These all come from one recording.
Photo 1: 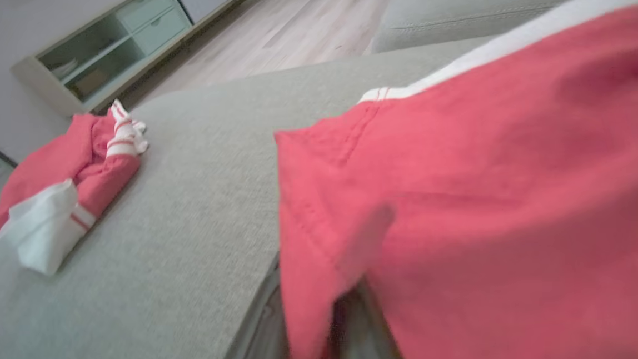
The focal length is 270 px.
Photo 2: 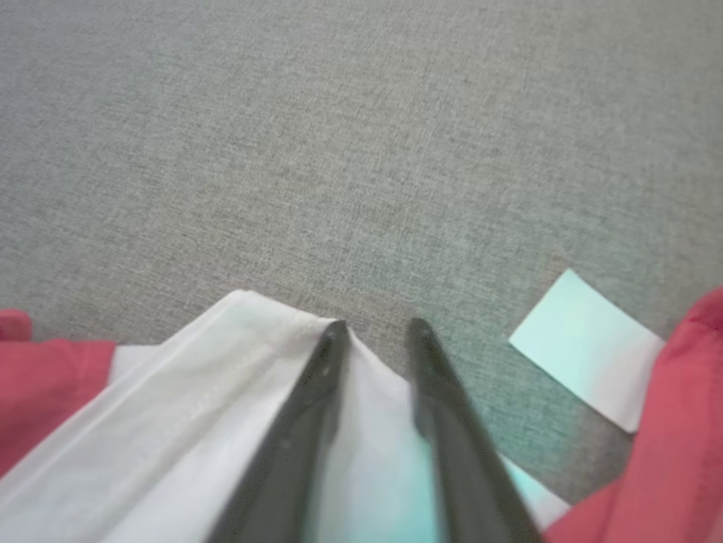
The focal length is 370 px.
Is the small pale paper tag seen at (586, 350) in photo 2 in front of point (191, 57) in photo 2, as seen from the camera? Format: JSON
{"answer": true}
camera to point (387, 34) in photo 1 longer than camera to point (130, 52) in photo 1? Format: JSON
{"answer": false}
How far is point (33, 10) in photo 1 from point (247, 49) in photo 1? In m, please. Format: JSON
{"answer_m": 1.20}
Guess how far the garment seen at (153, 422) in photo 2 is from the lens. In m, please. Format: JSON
{"answer_m": 0.08}
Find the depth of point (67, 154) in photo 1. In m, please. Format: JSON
{"answer_m": 0.28}
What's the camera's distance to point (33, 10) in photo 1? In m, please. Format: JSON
{"answer_m": 1.48}
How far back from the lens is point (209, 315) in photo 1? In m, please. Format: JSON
{"answer_m": 0.14}
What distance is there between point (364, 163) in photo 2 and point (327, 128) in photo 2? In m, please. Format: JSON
{"answer_m": 0.02}
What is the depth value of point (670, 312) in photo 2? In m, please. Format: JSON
{"answer_m": 0.09}
